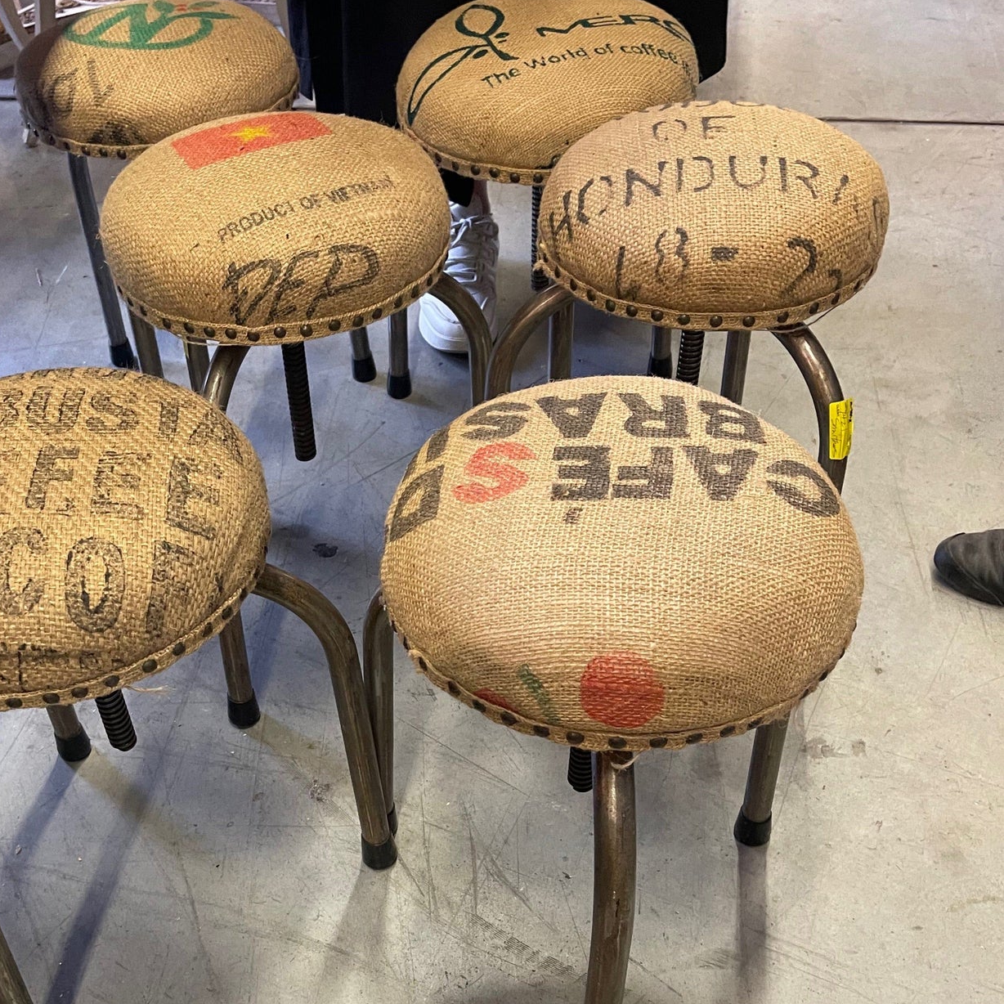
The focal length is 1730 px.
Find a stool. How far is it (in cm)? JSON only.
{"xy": [279, 243], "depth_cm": 155.8}
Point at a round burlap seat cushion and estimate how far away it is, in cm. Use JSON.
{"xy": [621, 564], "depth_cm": 128.2}
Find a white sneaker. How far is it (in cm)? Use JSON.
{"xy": [467, 272], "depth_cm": 238.2}
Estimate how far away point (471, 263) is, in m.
2.377
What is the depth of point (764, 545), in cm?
129.8
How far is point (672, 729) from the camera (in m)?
1.281
